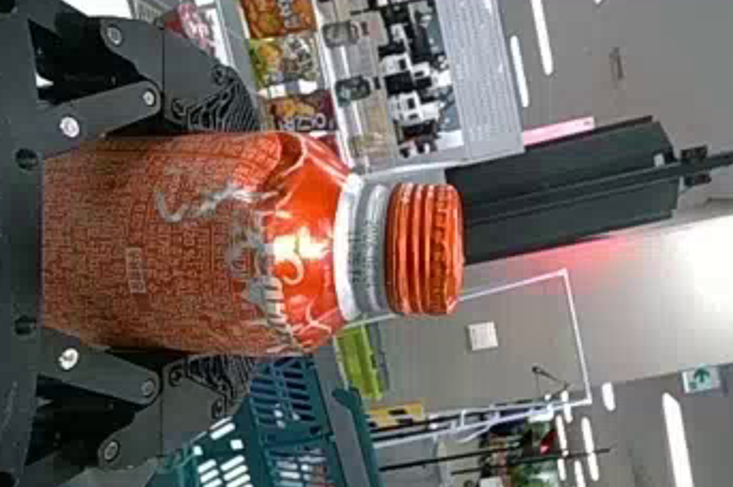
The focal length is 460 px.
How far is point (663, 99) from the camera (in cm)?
316.4
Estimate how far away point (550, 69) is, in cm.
535.5
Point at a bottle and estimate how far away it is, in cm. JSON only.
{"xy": [227, 246], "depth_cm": 12.7}
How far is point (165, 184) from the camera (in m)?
0.14
